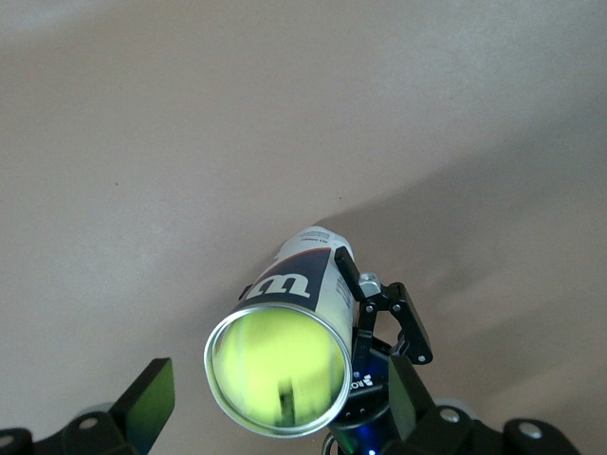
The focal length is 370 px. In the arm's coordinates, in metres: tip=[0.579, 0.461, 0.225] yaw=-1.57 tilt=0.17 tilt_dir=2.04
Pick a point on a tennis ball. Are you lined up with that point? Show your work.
Tennis ball: at (279, 365)
Spot straight below the gripper: (296, 320)
Offset right in the picture: about -0.010 m
Offset up in the picture: about -0.025 m
Picture right, in the arm's axes = (cos(yaw), sin(yaw)) = (cos(-1.57), sin(-1.57)) = (0.001, -1.000)
Picture up, in the arm's axes = (-sin(yaw), cos(yaw)) = (1.000, 0.001)
Move = offset right * picture right + offset up * picture up = -0.010 * (0.001, -1.000) + (-0.025) * (1.000, 0.001) = (-0.025, 0.010) m
New position = tip + move = (0.579, 0.461) + (-0.025, 0.010) = (0.554, 0.471) m
Length of the move = sqrt((-0.025)^2 + 0.010^2) = 0.027 m
Lined up (within 0.02 m)? 0.027 >= 0.02, so no
